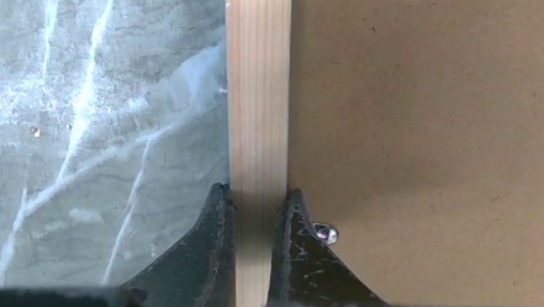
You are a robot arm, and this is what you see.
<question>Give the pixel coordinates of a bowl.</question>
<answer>I don't see the bowl anywhere in the frame.</answer>
<question>Give a pixel on a wooden rail, and its distance along the optical axis in mm.</question>
<answer>(259, 21), 127 mm</answer>
